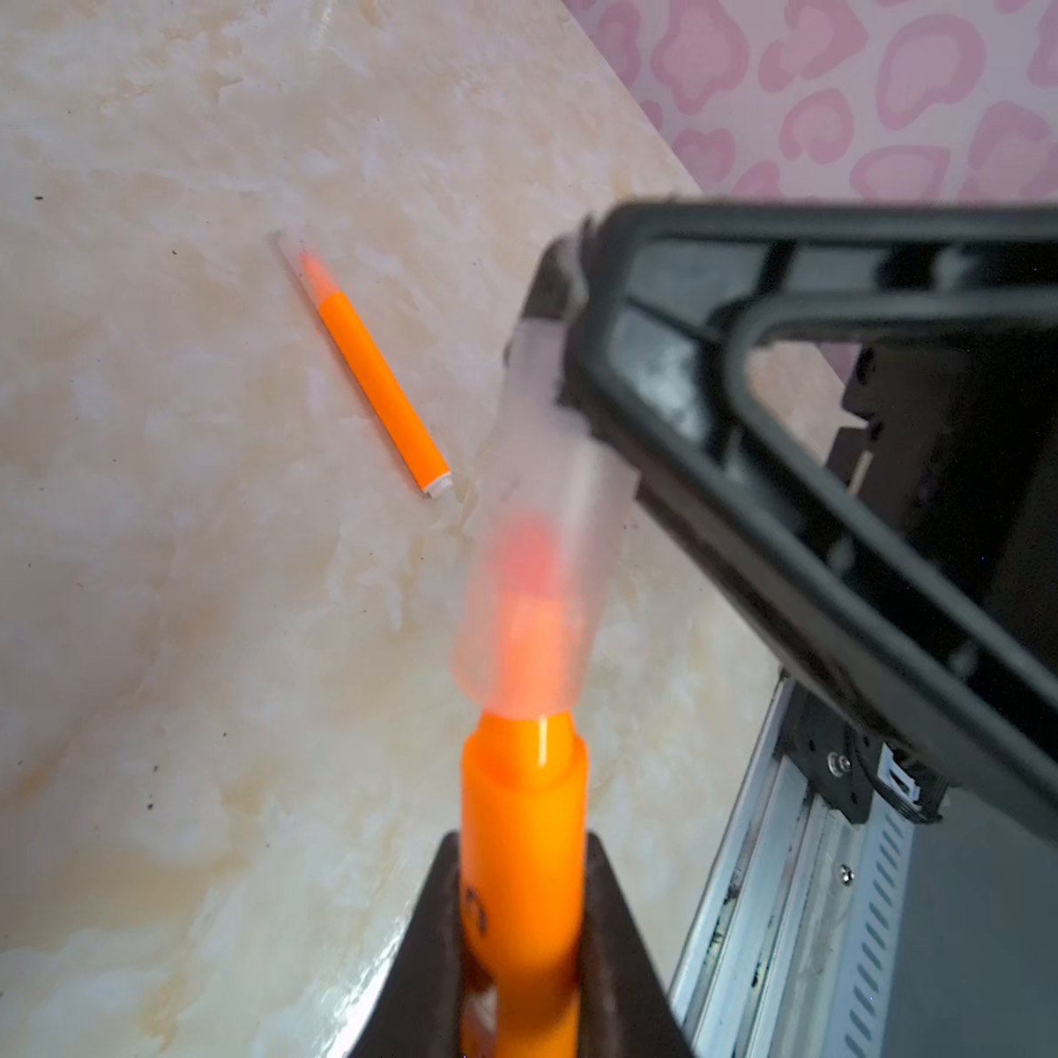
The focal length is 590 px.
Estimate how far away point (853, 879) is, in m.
0.334
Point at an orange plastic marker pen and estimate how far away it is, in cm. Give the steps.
Position in the image: (353, 339)
Edges: (288, 228), (443, 492)
Size in the image = sqrt((443 - 288)**2 + (492 - 228)**2) = 306 px
Physical size ~ 14.1 cm
Depth = focal length * physical size / size in the image = 590 * 14.1 / 306 = 27.2 cm
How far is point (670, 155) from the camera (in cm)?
53.5
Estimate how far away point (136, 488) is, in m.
0.214
